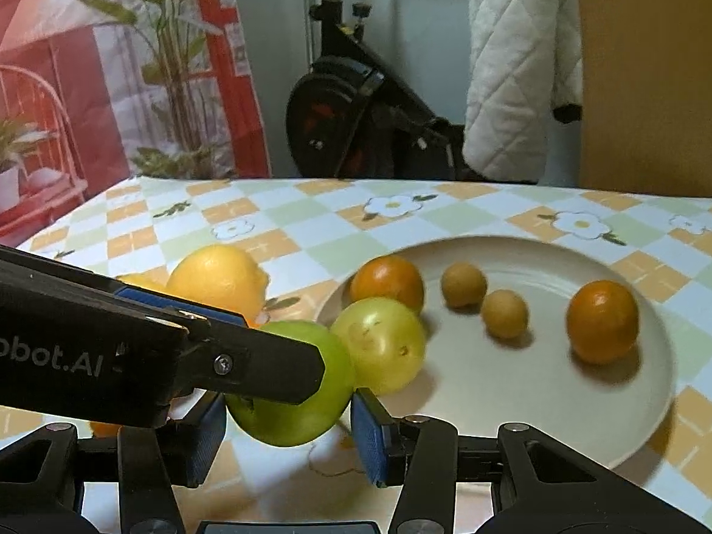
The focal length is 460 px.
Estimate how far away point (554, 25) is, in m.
0.56
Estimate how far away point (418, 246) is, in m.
0.30
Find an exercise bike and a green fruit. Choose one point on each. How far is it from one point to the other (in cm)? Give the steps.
Exercise bike: pixel (354, 120), depth ≈ 122.1 cm
Green fruit: pixel (385, 337), depth ≈ 20.5 cm
Offset across the image ≈ 52.9 cm
Depth offset = 122.1 − 20.5 = 101.6 cm
Distance = √(offset across the image² + depth offset²) = √(52.9² + 101.6²) = 114.5 cm
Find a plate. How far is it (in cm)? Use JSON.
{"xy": [479, 384], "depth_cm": 21.6}
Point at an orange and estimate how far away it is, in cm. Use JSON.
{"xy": [604, 312], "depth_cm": 18.3}
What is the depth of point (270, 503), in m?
0.19
